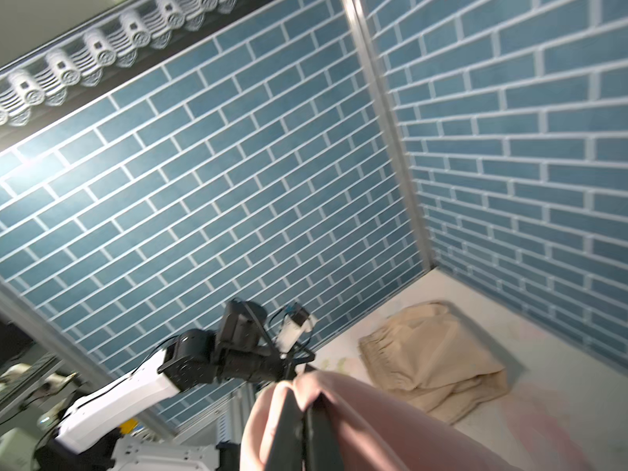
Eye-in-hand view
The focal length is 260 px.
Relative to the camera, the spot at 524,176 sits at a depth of fifty-two centimetres.
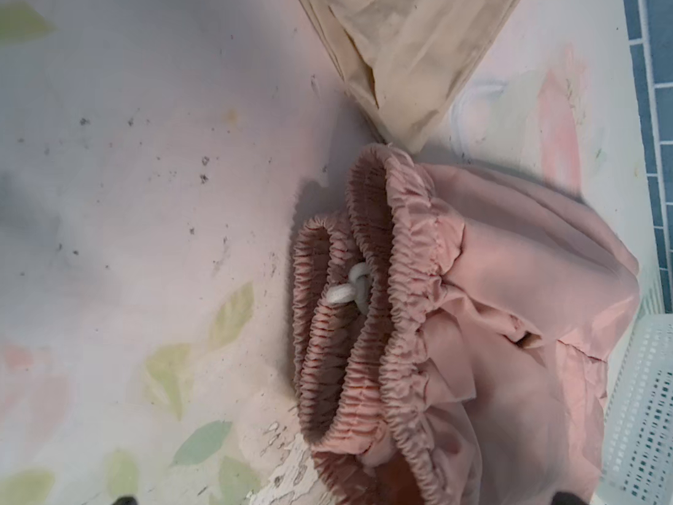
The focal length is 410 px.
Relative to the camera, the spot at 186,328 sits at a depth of seventeen centimetres.
